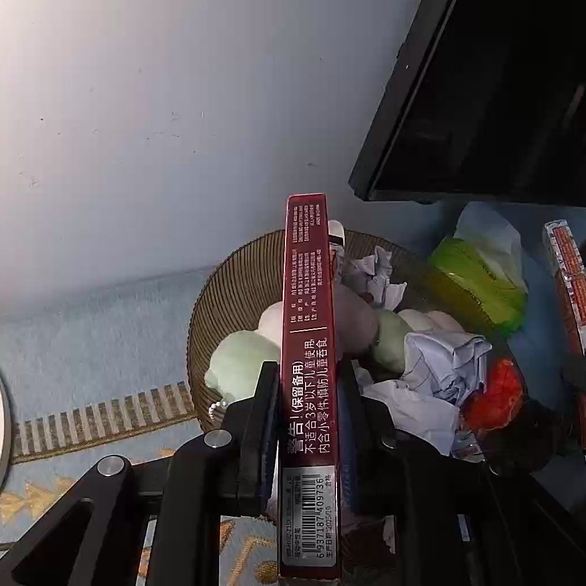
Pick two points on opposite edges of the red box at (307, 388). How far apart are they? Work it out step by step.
Actual span ≈ 1.7 cm
Edge pixels: (281, 388), (336, 388)
Span in the image = 336 - 281 = 55 px
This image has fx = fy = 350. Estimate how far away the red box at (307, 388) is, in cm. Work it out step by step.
Depth = focal length × actual span / span in the image = 350 × 1.7 / 55 = 10.8 cm
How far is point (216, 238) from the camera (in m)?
0.289
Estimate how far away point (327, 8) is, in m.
0.181
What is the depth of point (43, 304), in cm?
22.4
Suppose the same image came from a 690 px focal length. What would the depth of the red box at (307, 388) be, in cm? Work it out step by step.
Depth = focal length × actual span / span in the image = 690 × 1.7 / 55 = 21.3 cm
